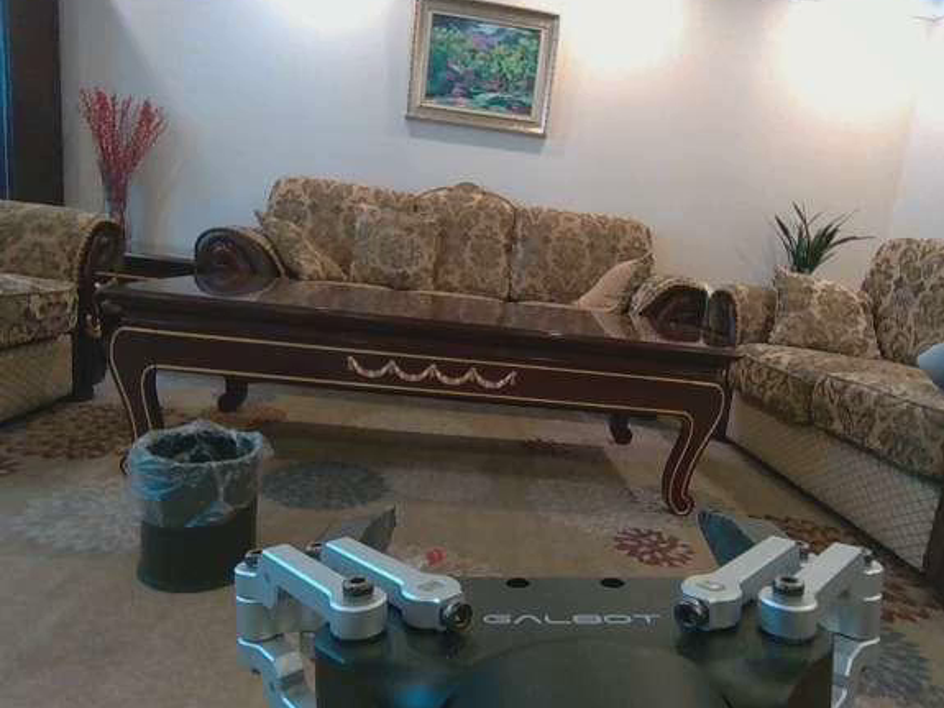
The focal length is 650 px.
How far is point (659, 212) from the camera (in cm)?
379.6
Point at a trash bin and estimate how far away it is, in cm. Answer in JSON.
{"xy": [191, 472], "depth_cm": 118.4}
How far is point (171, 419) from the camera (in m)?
2.234
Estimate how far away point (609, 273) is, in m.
3.320
